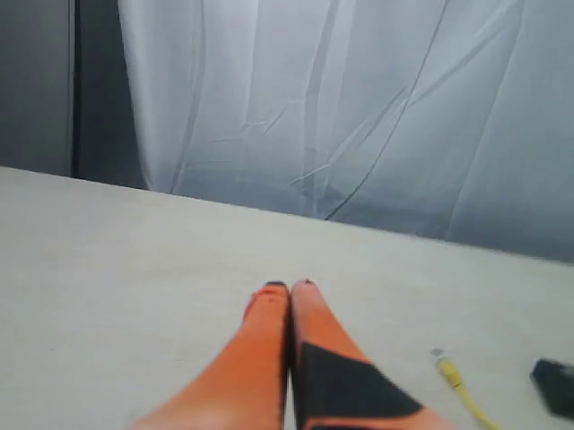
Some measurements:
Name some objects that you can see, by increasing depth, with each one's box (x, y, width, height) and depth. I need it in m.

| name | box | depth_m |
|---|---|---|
| black plastic object | [531, 359, 43, 60] | 0.439 |
| yellow cable | [432, 349, 69, 81] | 0.450 |
| white plastic curtain | [119, 0, 455, 260] | 0.751 |

